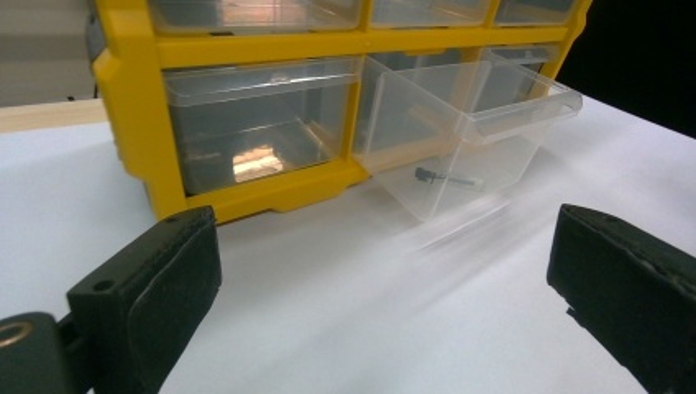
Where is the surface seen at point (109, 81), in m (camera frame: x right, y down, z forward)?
(-0.102, -0.049, 0.151)

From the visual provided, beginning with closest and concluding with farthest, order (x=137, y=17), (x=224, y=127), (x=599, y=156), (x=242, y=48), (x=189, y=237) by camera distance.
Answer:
1. (x=189, y=237)
2. (x=137, y=17)
3. (x=242, y=48)
4. (x=224, y=127)
5. (x=599, y=156)

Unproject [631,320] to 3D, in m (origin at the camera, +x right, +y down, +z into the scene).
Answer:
(0.055, 0.024, 0.069)

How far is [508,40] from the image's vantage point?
0.298 meters

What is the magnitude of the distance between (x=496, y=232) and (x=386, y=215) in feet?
0.285

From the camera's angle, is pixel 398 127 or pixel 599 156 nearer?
pixel 398 127

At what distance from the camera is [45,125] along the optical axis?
12.70 inches

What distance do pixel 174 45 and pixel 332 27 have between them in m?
0.090

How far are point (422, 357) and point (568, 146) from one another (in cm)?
34.0

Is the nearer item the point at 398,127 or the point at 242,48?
the point at 242,48

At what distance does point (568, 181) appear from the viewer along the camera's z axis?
0.350 metres

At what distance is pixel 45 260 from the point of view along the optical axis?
20.2 cm

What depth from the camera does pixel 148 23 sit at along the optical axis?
149 millimetres

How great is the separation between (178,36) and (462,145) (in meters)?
0.153

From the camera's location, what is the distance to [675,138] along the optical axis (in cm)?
47.3

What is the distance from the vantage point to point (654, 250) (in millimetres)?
67

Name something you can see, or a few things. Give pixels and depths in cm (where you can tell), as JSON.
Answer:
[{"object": "pulled-out clear drawer", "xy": [468, 140]}, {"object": "small dark screw", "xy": [444, 176], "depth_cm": 21.1}]

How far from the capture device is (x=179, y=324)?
0.073m
